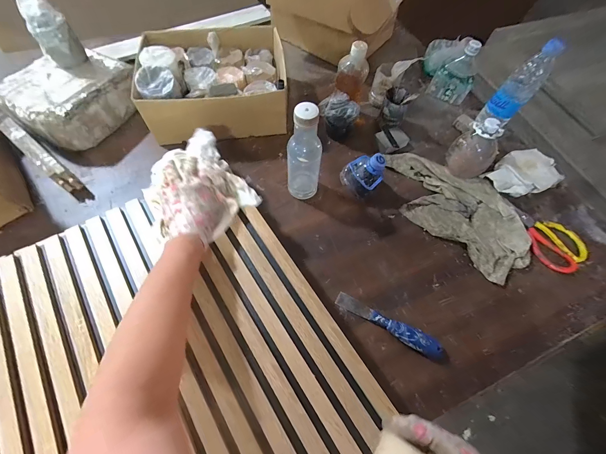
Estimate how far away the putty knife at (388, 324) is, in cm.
47.5
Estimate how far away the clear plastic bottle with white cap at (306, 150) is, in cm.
52.3
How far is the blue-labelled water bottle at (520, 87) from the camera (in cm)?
62.9
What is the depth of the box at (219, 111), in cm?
64.2
